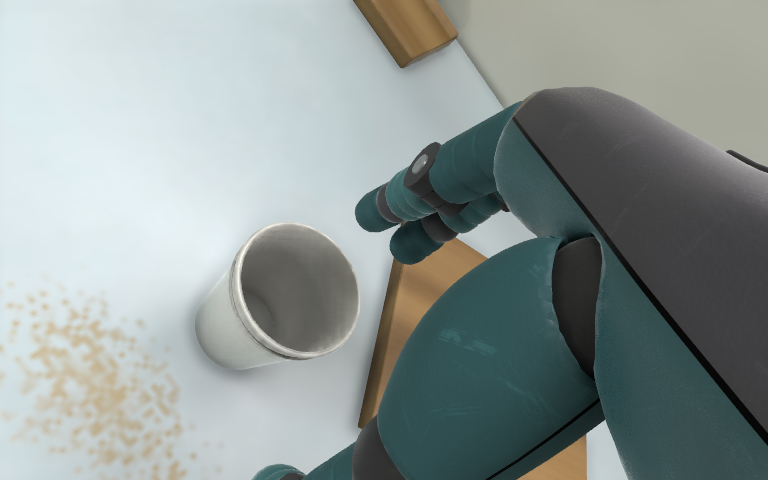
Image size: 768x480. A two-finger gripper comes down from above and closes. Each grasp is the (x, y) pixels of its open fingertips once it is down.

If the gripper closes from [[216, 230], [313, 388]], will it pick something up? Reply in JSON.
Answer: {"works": true}

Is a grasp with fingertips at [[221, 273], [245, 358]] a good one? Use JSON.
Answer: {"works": false, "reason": "too_narrow"}

